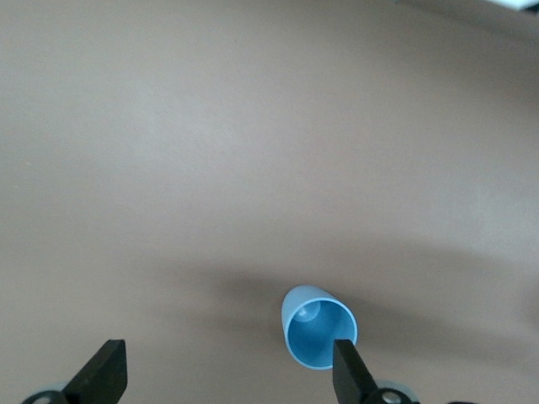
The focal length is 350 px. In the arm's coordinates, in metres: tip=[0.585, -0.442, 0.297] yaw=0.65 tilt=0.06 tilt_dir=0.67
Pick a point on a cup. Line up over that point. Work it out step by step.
Cup: at (317, 328)
Spot straight below the gripper: (232, 241)
Offset right in the image ≈ 0.108 m
Offset up in the image ≈ -0.112 m
Image right, in the arm's axes = (cos(yaw), sin(yaw)) = (cos(0.65), sin(0.65)) = (0.796, 0.605)
Image up, in the arm's axes = (-sin(yaw), cos(yaw)) = (-0.605, 0.796)
Move = offset right * image right + offset up * image up = 0.108 * (0.796, 0.605) + (-0.112) * (-0.605, 0.796) = (0.154, -0.024) m
Goal = tip + move = (0.585, -0.442) + (0.154, -0.024) = (0.739, -0.466) m
Length of the move = sqrt(0.154^2 + (-0.024)^2) = 0.156 m
Lined up already (within 0.02 m)? 0.156 >= 0.02, so no
